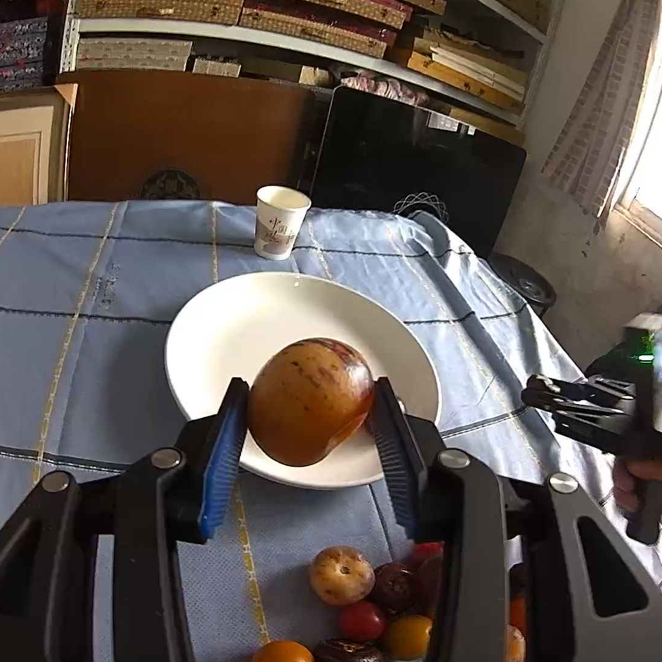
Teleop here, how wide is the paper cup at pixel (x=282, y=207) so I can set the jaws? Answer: about 5.9 centimeters
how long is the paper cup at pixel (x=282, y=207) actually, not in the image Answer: about 10.2 centimeters
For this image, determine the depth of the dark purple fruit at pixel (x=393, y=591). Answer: about 18.9 centimeters
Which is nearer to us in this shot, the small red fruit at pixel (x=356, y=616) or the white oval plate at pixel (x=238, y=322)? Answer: the small red fruit
